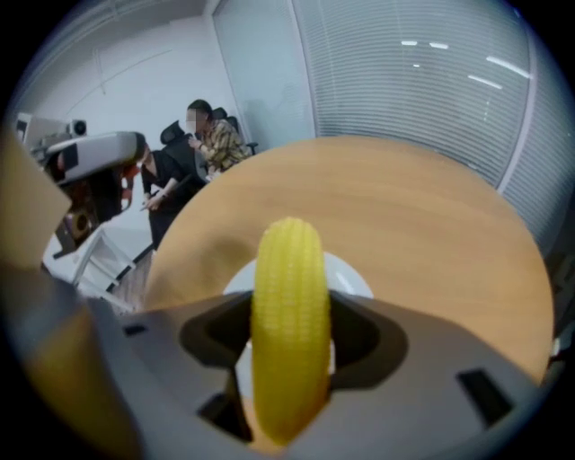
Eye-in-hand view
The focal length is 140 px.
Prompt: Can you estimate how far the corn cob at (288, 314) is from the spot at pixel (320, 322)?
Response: 1.9 centimeters.

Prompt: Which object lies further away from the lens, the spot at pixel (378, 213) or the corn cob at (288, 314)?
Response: The spot at pixel (378, 213).

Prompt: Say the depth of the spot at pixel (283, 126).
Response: 99.7 centimeters.

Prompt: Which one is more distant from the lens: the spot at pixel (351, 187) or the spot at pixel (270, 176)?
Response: The spot at pixel (270, 176).

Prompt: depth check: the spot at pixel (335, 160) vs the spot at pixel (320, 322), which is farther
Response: The spot at pixel (335, 160).

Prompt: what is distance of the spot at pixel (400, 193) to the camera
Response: 20.8 centimeters.

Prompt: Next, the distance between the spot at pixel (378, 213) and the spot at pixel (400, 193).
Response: 8.4 centimeters.

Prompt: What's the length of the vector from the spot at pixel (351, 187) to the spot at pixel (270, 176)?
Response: 20.4 centimeters.

